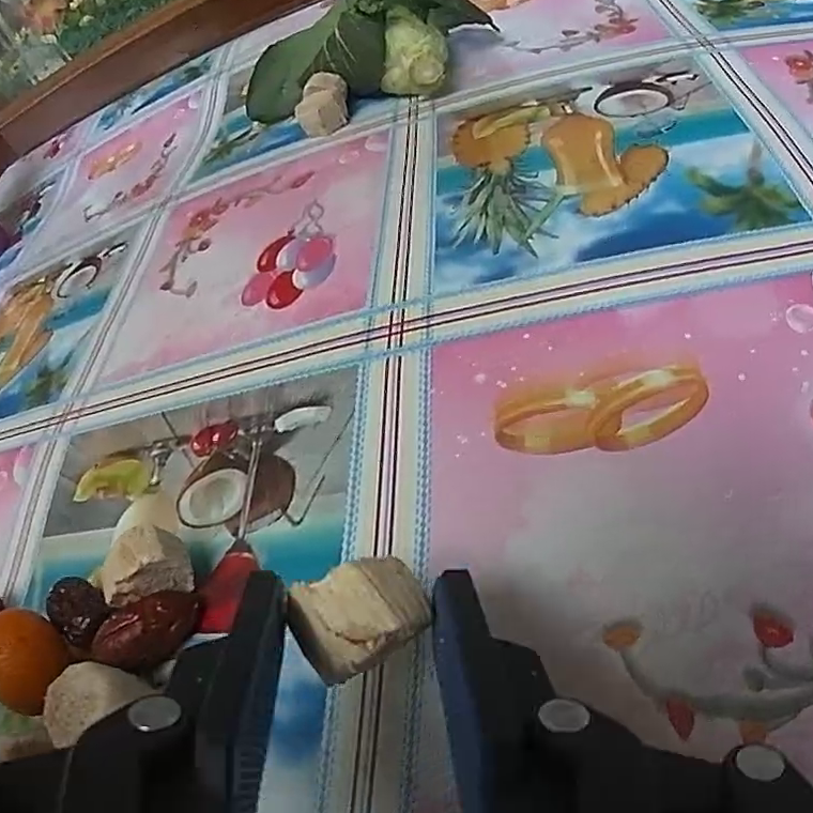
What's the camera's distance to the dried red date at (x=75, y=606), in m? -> 0.169
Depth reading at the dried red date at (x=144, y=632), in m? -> 0.156
